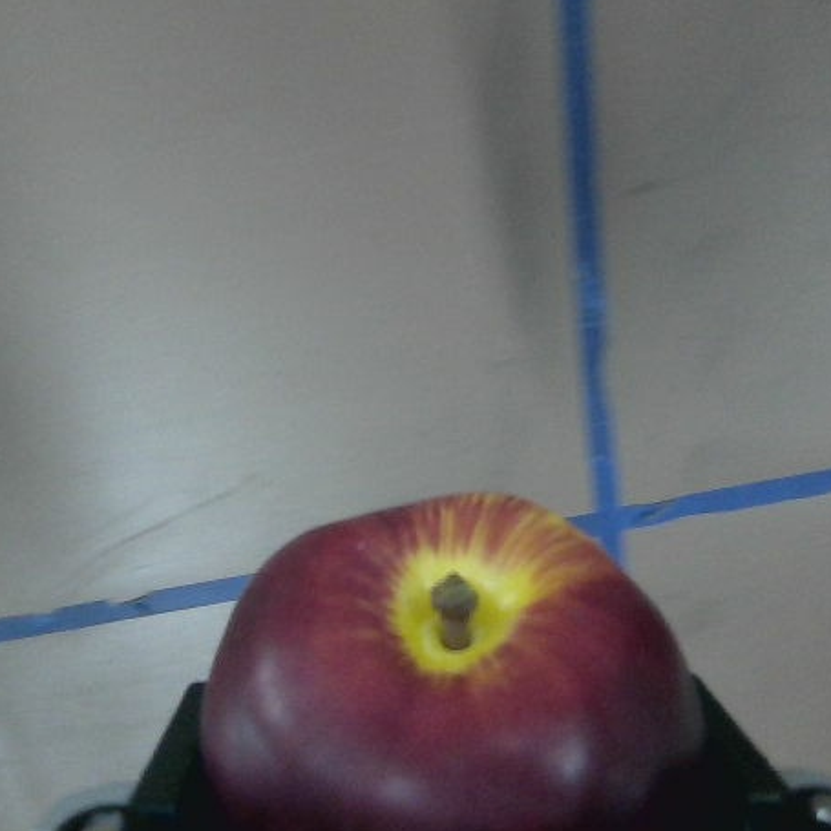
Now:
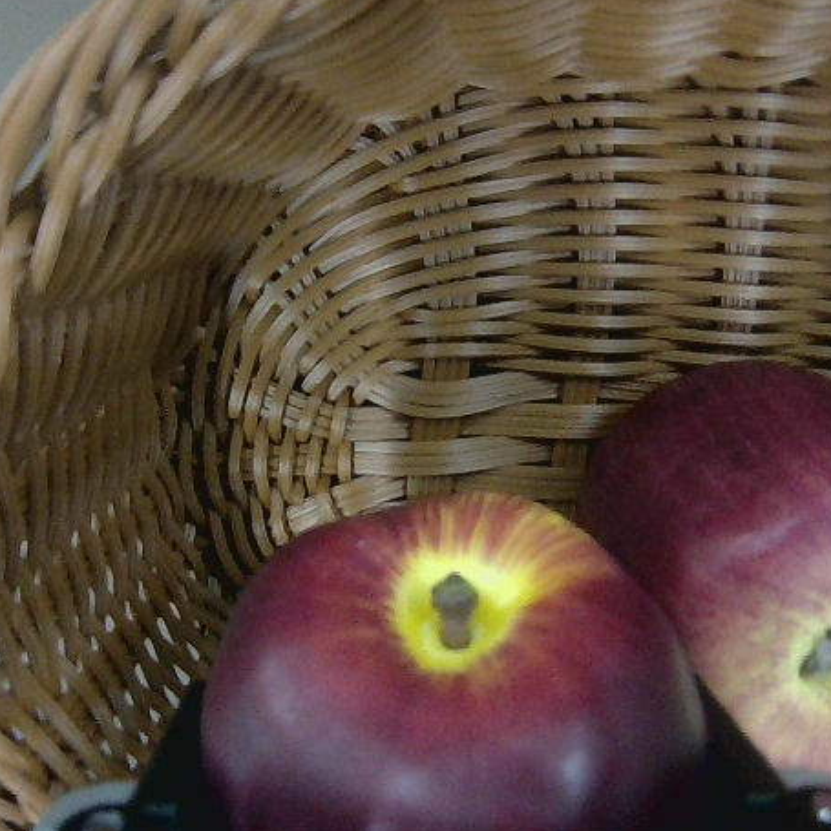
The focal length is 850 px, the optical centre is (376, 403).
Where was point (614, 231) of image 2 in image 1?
out of view
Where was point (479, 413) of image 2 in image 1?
out of view
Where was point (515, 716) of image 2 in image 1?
moved
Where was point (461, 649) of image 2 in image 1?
moved
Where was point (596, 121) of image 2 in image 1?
out of view
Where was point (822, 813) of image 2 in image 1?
on the gripper
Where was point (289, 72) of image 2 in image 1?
out of view
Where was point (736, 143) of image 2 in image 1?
out of view
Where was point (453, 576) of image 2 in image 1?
moved
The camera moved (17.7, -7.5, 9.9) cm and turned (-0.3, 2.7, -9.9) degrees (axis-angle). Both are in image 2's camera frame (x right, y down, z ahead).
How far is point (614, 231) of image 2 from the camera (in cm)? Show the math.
In image 1: out of view, so can't triangulate
Depth by eye ~ 18.2 cm
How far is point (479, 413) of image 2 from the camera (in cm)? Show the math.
In image 1: out of view, so can't triangulate
Depth by eye ~ 19.6 cm
